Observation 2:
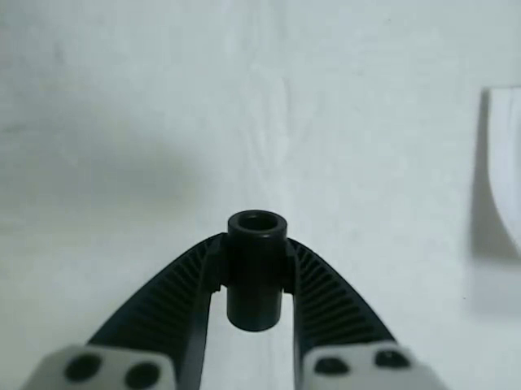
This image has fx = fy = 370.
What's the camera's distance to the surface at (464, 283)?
18.9 cm

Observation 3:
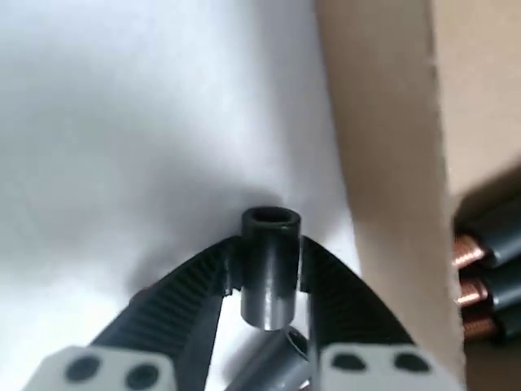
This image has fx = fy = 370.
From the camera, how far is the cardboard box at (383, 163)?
10.7 cm

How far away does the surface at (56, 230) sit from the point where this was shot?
11.4 cm

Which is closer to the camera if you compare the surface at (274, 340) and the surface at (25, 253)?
the surface at (25, 253)

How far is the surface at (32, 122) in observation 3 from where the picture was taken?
10.3 cm

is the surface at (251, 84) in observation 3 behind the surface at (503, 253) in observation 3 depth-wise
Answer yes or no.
no

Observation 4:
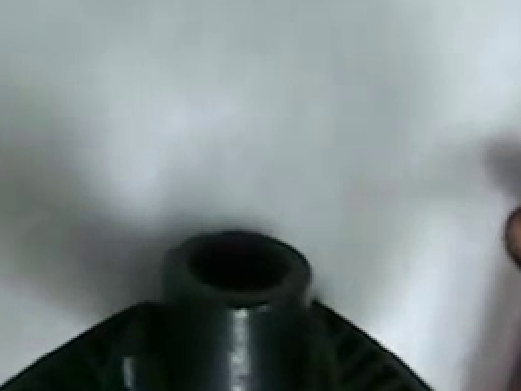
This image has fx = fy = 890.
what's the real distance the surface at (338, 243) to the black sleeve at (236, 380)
3.2 cm

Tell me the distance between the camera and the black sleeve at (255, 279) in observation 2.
12.6 cm

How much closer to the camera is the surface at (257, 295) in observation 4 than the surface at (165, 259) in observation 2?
5.9 cm

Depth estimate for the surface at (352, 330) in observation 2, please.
8.8 cm

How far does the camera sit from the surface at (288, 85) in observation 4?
13.2 cm

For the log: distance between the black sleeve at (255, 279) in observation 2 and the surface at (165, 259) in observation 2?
7.2 cm

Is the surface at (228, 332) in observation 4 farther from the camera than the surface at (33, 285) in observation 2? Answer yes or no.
no

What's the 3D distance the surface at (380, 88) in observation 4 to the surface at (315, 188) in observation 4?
1.9 cm

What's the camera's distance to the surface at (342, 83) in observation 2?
17.3 cm

